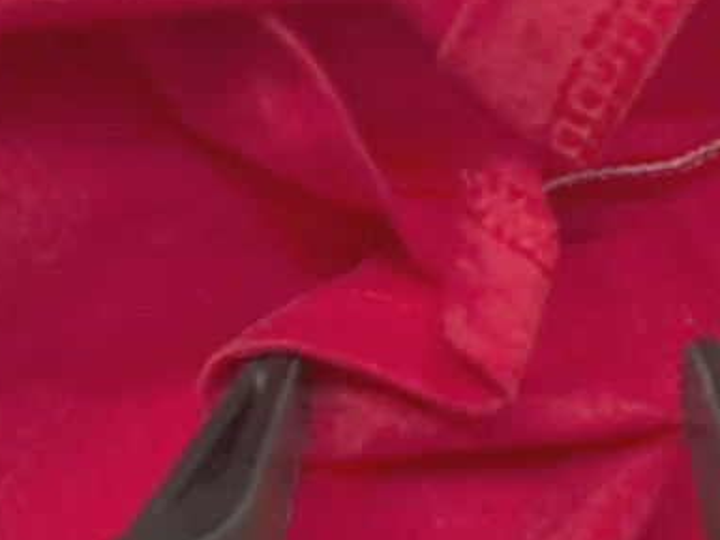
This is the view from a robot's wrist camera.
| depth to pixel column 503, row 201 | 9.9 cm |
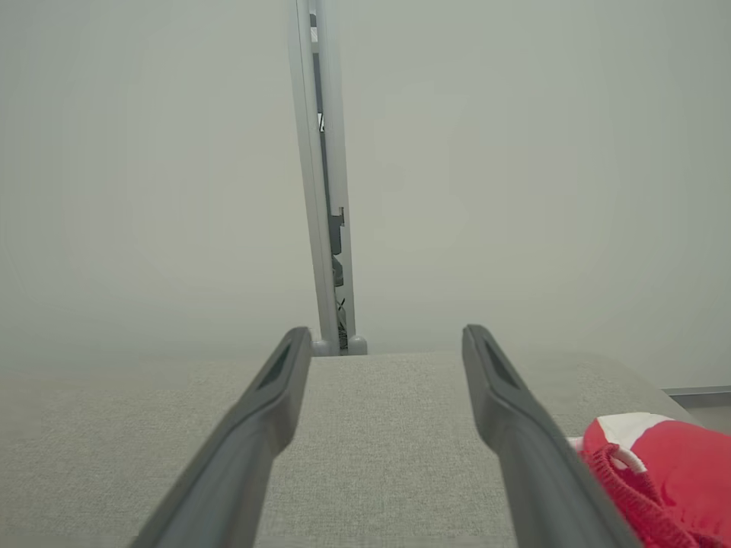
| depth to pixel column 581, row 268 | 70.3 cm |
